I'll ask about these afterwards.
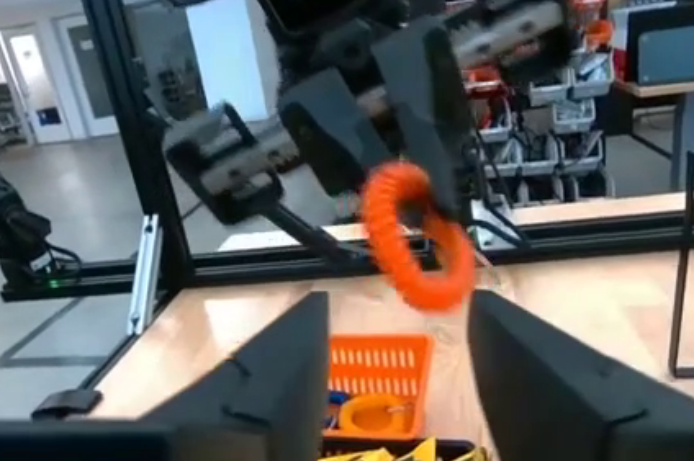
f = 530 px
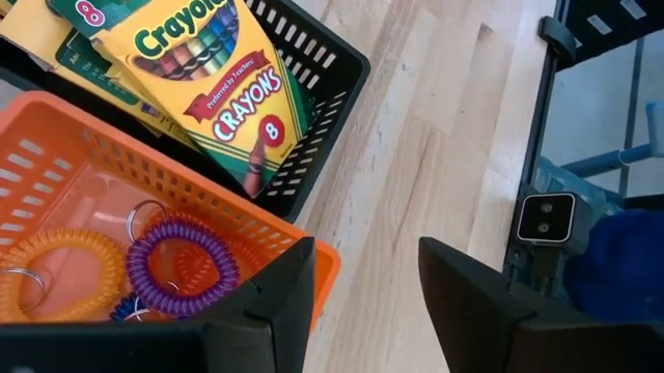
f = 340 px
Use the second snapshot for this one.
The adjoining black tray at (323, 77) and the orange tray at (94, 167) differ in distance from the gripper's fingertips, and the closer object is the adjoining black tray.
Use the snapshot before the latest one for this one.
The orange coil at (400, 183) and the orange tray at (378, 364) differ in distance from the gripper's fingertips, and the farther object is the orange tray.
